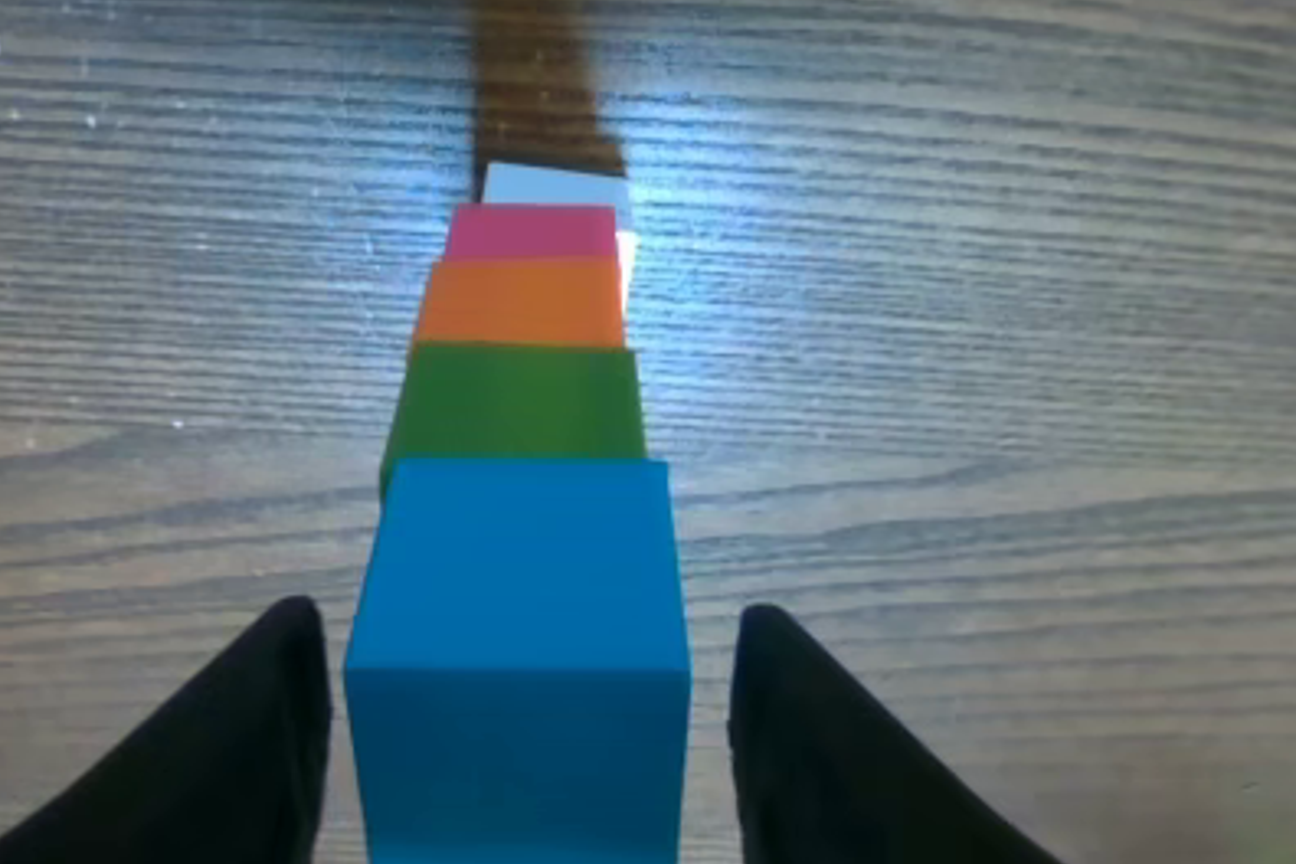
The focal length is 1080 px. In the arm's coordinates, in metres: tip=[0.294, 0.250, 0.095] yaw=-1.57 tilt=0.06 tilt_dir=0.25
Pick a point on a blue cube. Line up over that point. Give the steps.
Blue cube: pixel (512, 705)
Going straight down, the gripper lands at: (535, 654)
Offset right in the image ≈ -0.002 m
Offset up in the image ≈ 0.010 m, ignoring height (the point only appears below the landing spot because of the viewpoint)
Image right, in the arm's axes = (cos(yaw), sin(yaw)) = (cos(-1.57), sin(-1.57)) = (0.001, -1.000)
Image up, in the arm's axes = (-sin(yaw), cos(yaw)) = (1.000, 0.001)
Move = offset right × image right + offset up × image up = -0.002 × (0.001, -1.000) + 0.010 × (1.000, 0.001) = (0.010, 0.002) m
New position = tip + move = (0.294, 0.250) + (0.010, 0.002) = (0.304, 0.252) m
Length of the move = √(0.010² + 0.002²) = 0.010 m
Lined up before the move (within 0.02 m)? 0.010 < 0.02, so yes
